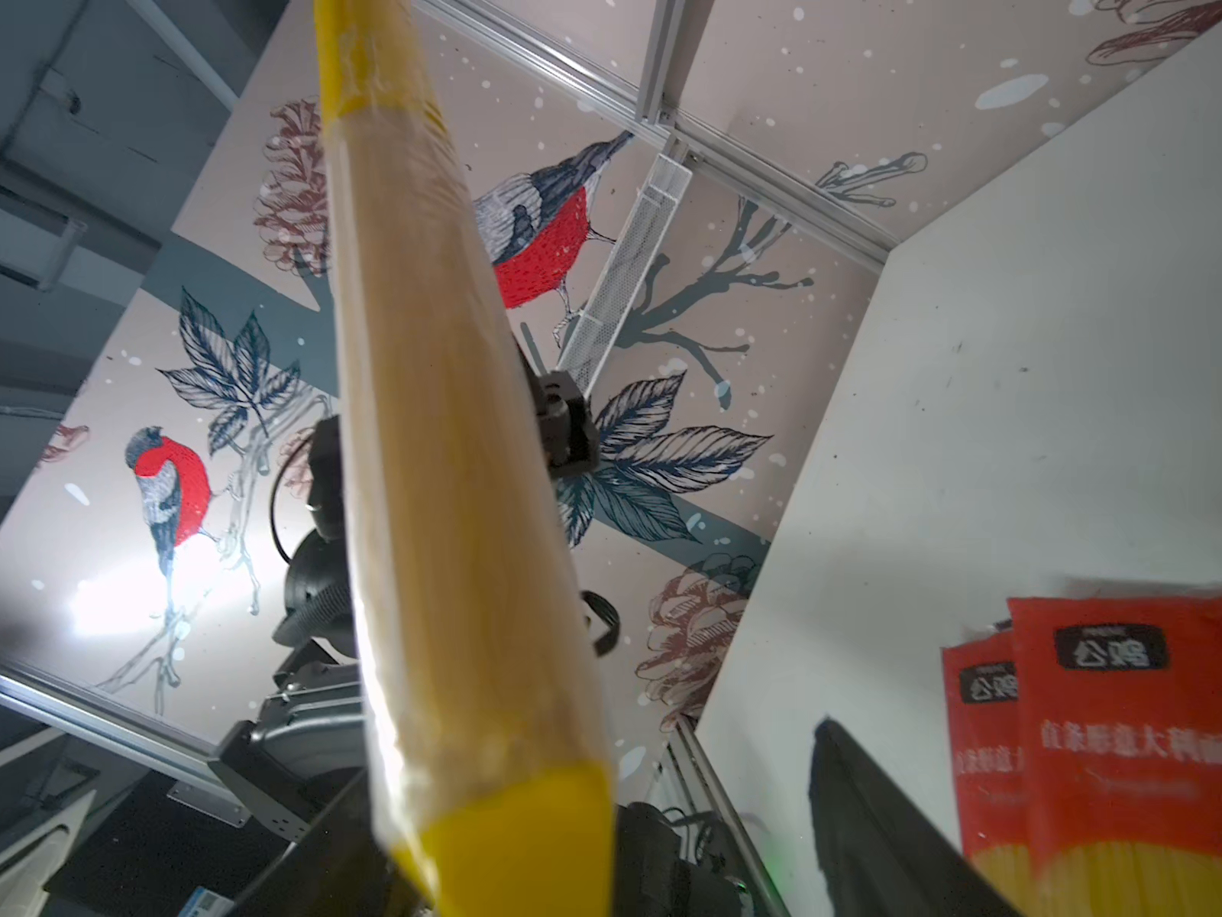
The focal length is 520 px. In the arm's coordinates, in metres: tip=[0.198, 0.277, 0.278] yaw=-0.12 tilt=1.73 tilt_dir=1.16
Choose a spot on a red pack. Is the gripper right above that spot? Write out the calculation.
Red pack: pixel (1152, 727)
Spot straight below the gripper: below the image
Error right in the image ≈ 0.047 m
Error up in the image ≈ 0.111 m
Image right, in the arm's axes = (cos(yaw), sin(yaw)) = (cos(-0.12), sin(-0.12)) = (0.993, -0.120)
Image up, in the arm's axes = (-sin(yaw), cos(yaw)) = (0.120, 0.993)
Move = error right × image right + error up × image up = 0.047 × (0.993, -0.120) + 0.111 × (0.120, 0.993) = (0.060, 0.105) m
Goal = tip + move = (0.198, 0.277) + (0.060, 0.105) = (0.258, 0.382) m
Distance to move = √(0.060² + 0.105²) = 0.121 m
Lined up (within 0.02 m)? 0.121 ≥ 0.02, so no
